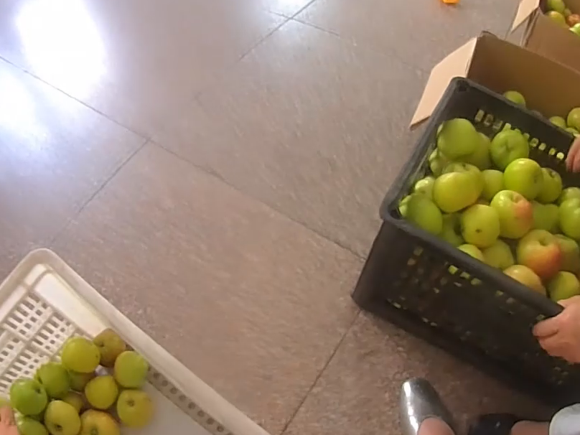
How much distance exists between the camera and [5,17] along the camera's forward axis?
4.700 ft

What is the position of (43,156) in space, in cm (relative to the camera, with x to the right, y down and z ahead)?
(-61.1, -15.1, 96.2)

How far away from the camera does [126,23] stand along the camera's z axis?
131.7cm

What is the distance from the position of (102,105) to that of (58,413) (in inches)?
31.10

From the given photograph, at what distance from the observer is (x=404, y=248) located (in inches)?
22.86

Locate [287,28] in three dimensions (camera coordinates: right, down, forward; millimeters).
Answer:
(-9, -560, 1223)

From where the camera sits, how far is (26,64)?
3.970 feet

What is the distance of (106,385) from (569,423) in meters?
0.69

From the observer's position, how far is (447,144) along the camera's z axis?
67.0cm

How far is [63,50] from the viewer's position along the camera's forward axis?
1.24 m

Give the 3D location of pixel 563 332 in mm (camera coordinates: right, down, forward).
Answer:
(333, 140, 450)

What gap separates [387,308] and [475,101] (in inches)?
15.34

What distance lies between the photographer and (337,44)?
3.828ft

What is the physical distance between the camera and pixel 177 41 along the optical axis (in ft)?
3.97

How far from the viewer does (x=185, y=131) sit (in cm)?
99.5
